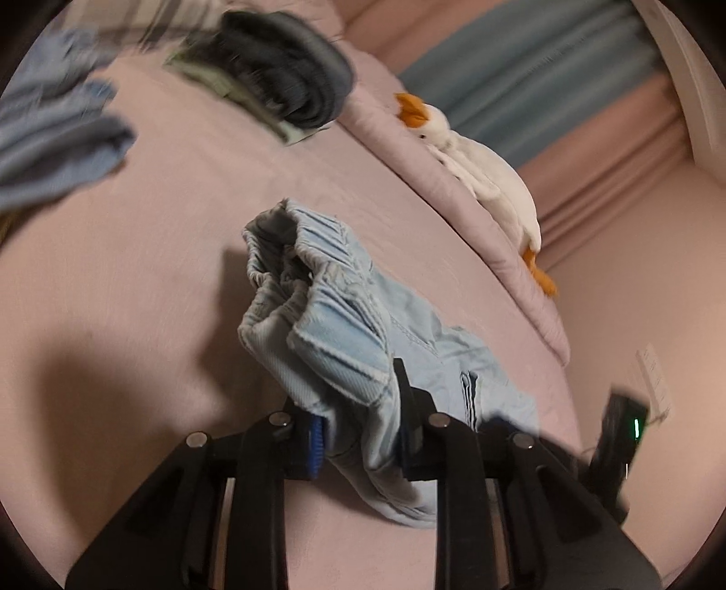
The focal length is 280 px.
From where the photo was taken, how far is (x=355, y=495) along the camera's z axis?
0.450 ft

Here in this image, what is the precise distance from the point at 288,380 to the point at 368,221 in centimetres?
28.2

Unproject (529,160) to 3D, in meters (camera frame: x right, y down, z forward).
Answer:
(0.909, -0.736, 1.190)

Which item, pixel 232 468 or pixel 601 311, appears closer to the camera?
pixel 232 468

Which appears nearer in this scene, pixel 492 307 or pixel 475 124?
pixel 492 307

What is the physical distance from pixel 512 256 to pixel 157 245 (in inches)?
30.44

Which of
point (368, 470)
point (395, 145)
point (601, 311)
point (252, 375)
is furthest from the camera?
point (601, 311)

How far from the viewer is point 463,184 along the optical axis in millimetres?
644

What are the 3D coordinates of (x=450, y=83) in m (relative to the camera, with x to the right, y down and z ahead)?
(0.401, -0.982, 0.965)

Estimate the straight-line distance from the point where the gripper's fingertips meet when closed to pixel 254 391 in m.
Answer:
0.06

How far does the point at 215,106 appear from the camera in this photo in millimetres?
233

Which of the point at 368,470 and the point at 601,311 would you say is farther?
the point at 601,311

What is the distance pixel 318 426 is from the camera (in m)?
0.08

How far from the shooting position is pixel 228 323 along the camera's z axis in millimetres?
144

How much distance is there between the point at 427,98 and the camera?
103.7 cm

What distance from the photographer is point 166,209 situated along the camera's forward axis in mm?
143

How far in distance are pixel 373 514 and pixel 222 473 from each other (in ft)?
0.41

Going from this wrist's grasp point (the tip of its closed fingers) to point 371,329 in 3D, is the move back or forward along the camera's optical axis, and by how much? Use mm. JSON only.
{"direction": "back", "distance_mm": 44}

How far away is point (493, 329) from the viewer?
18.54 inches

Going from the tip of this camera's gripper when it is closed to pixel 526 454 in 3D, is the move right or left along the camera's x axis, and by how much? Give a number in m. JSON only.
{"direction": "right", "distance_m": 0.045}

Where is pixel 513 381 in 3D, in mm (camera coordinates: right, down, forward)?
(266, 154, 424)

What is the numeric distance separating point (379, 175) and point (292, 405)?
453mm

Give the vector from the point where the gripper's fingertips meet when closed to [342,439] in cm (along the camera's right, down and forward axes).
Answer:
(-0.7, 1.6, -4.2)

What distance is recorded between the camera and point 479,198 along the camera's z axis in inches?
28.37

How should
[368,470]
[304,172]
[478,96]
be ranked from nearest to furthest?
[368,470]
[304,172]
[478,96]

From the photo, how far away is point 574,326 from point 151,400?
178.7cm

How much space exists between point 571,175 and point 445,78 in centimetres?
93.7
